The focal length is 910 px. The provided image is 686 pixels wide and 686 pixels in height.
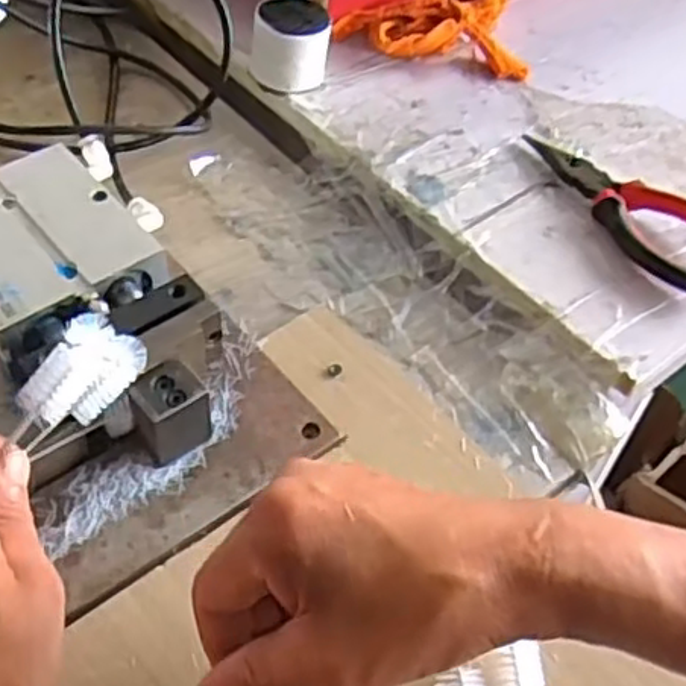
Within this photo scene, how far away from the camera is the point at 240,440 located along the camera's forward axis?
45.6 centimetres

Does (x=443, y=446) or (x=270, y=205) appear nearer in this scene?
(x=443, y=446)

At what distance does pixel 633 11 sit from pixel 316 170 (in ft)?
1.132

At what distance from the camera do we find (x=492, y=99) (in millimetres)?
655

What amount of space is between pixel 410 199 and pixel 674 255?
16.4 cm

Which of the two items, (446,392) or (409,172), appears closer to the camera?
(446,392)

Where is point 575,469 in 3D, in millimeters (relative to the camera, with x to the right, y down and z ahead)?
(119, 65, 467)

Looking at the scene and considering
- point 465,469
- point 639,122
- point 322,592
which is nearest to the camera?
point 322,592

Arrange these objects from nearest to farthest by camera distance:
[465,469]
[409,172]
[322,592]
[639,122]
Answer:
[322,592]
[465,469]
[409,172]
[639,122]

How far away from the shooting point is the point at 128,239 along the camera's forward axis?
488 millimetres

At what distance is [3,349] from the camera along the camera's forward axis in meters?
0.455

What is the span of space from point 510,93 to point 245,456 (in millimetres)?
361

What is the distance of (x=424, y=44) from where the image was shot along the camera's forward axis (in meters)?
0.663

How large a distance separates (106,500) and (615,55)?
1.708ft

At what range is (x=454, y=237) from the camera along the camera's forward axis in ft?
1.810

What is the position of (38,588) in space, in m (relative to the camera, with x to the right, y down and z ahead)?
(-0.117, 0.094, 0.345)

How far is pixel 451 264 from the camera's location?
549 millimetres

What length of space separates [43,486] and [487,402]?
0.232 meters

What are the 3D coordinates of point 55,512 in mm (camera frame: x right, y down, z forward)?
(-135, 79, 422)

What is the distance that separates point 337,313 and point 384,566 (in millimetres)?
252

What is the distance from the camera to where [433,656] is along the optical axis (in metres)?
0.292

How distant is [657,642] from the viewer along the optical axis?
0.967ft

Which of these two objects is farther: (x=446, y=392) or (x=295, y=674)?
(x=446, y=392)
